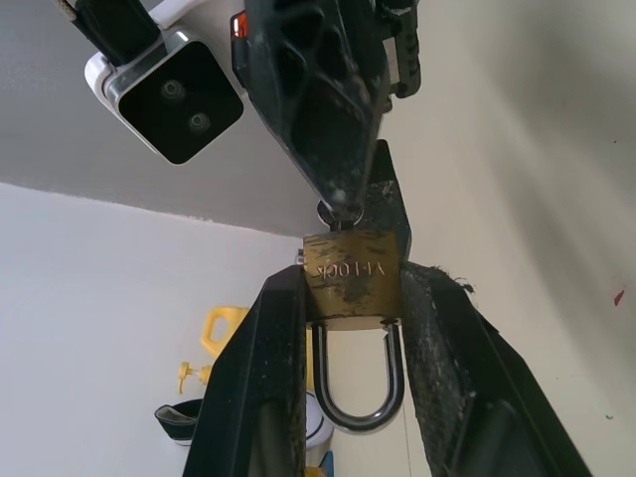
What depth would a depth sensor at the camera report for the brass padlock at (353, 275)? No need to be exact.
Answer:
About 9 cm
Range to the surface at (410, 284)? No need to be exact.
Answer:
About 9 cm
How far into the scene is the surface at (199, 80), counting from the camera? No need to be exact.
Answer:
About 15 cm
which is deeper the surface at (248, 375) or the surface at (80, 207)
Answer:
The surface at (80, 207)
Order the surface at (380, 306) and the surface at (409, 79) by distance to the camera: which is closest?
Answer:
The surface at (380, 306)
